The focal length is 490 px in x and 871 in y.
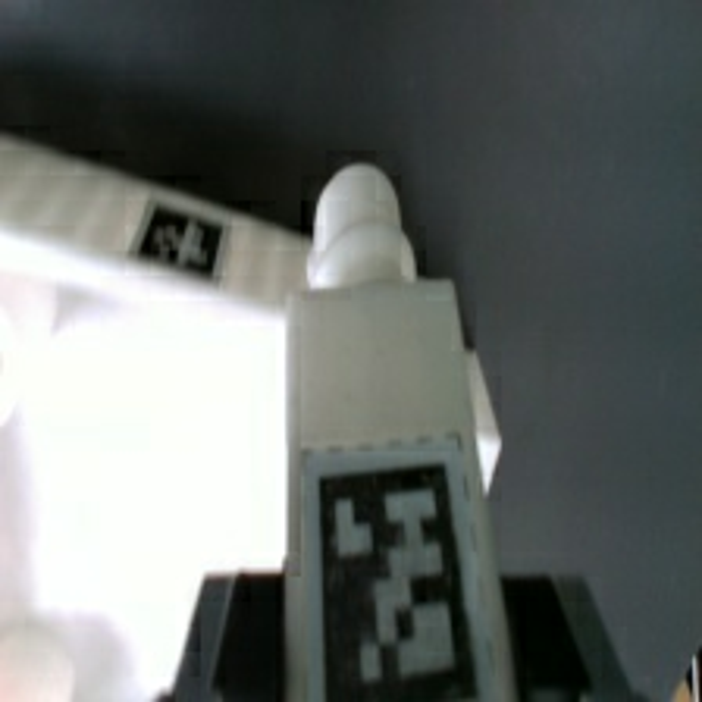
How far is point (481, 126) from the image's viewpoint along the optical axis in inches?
6.24

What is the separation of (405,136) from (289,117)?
0.121 ft

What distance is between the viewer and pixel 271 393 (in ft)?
0.594

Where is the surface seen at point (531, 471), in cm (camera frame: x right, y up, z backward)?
(7.2, -2.9, -20.4)

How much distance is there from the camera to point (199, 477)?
190 millimetres

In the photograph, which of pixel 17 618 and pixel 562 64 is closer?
pixel 562 64

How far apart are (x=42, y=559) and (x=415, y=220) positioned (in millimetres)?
164

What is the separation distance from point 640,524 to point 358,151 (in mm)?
158

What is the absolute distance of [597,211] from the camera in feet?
0.559

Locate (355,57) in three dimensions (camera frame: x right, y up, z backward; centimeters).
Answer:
(0.0, 4.9, -15.0)

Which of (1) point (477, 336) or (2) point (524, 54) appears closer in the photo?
(2) point (524, 54)

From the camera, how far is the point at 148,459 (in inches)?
7.32

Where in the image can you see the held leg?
(383, 440)

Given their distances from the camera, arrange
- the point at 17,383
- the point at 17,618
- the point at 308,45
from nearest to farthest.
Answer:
the point at 308,45, the point at 17,383, the point at 17,618

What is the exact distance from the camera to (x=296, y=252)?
0.159 m

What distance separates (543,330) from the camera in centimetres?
18.4

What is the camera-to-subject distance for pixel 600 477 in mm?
208

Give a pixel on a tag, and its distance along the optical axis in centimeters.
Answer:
(180,239), 14.5 centimeters
